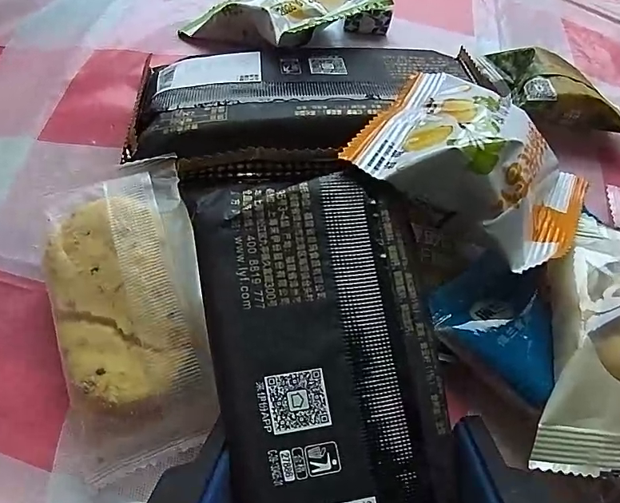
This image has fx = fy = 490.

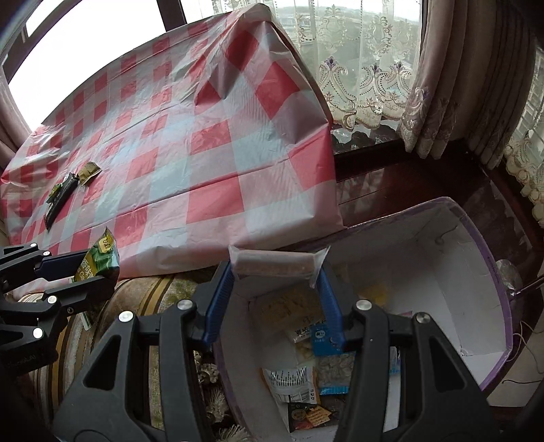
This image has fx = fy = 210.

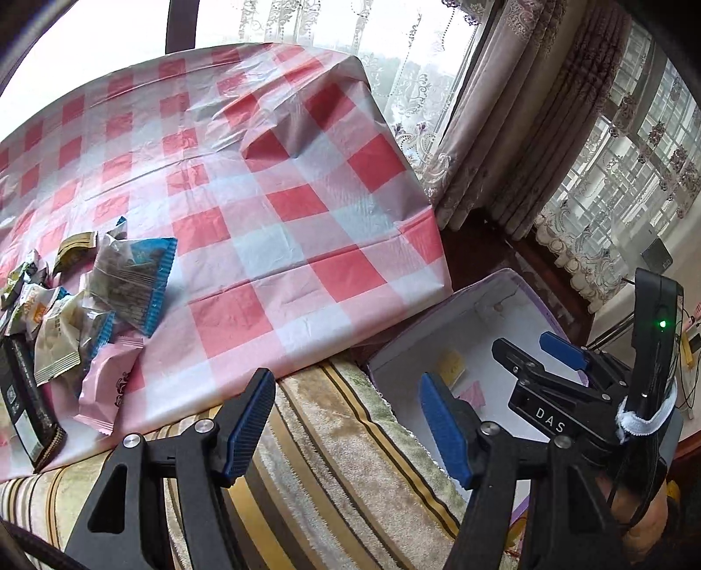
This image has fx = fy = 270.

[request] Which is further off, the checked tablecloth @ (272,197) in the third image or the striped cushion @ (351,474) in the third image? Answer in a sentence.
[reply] Of the pair the checked tablecloth @ (272,197) in the third image and the striped cushion @ (351,474) in the third image, the one farther out is the checked tablecloth.
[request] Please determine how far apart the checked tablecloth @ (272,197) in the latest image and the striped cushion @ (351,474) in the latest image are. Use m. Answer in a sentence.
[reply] The distance of the checked tablecloth @ (272,197) in the latest image from the striped cushion @ (351,474) in the latest image is about 0.281m.
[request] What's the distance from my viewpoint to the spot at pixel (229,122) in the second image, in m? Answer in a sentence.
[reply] From where the picture was taken, the spot at pixel (229,122) in the second image is about 0.269m away.
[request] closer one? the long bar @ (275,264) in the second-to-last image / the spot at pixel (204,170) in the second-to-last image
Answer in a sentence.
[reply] Looking at the long bar @ (275,264) in the second-to-last image and the spot at pixel (204,170) in the second-to-last image, what sits nearer the lens is the long bar @ (275,264) in the second-to-last image.
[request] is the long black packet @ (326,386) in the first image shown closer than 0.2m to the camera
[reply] Yep.
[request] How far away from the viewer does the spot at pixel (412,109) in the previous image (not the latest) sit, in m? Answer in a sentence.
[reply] Relative to the camera, the spot at pixel (412,109) in the previous image (not the latest) sits at a depth of 0.748m.
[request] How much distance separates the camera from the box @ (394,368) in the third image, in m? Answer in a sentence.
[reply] The distance from the camera to the box @ (394,368) in the third image comes out to 0.358m.
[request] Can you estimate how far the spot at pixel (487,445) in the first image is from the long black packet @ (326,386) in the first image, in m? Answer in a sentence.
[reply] The spot at pixel (487,445) in the first image lies at a distance from the long black packet @ (326,386) in the first image of about 0.038m.
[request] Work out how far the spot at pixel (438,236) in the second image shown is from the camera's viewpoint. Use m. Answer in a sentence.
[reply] Measured from the camera, the spot at pixel (438,236) in the second image shown is 0.238m away.
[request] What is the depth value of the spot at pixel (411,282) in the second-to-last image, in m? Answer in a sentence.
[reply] The z-distance from the camera to the spot at pixel (411,282) in the second-to-last image is 0.255m.
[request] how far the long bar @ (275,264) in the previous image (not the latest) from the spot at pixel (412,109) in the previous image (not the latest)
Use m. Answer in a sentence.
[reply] In the real scene, the long bar @ (275,264) in the previous image (not the latest) and the spot at pixel (412,109) in the previous image (not the latest) are separated by 1.041m, point to point.
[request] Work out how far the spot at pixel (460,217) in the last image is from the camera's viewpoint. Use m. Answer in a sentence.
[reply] The spot at pixel (460,217) in the last image has a depth from the camera of 1.163m.
